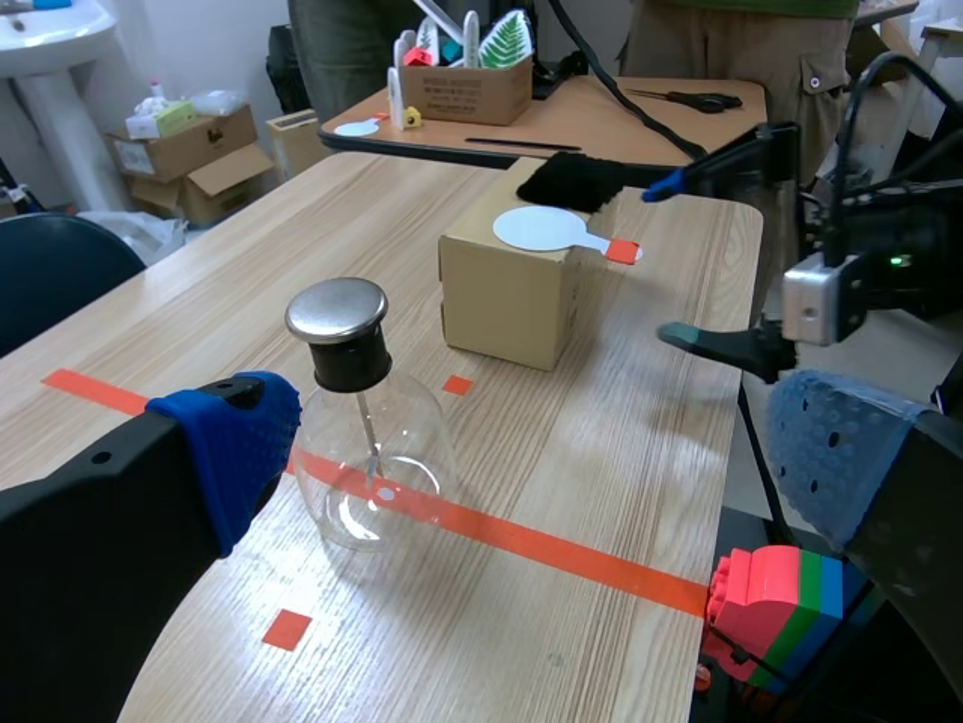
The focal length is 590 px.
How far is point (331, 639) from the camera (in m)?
0.318
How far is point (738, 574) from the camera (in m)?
0.306
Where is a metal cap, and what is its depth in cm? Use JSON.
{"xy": [336, 309], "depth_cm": 28.4}
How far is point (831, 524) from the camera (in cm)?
9.0
